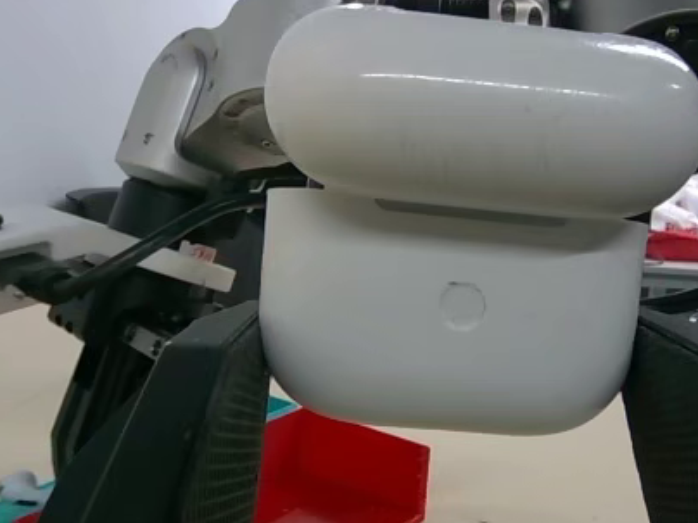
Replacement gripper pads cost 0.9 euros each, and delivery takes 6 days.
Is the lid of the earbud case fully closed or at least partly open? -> At least partly open.
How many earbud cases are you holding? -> One.
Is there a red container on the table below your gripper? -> Yes, there is.
Guess how far the spot at pixel (380,508) is from the lens. -> About 34.7 cm.
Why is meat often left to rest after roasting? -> Resting lets the juices settle back through the meat, so less runs out when it is cut.
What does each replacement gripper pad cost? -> 0.9 euros.
Compared to the spot at pixel (358,121), how much farther from the lens is the spot at pixel (227,113)? -> About 20.0 cm.
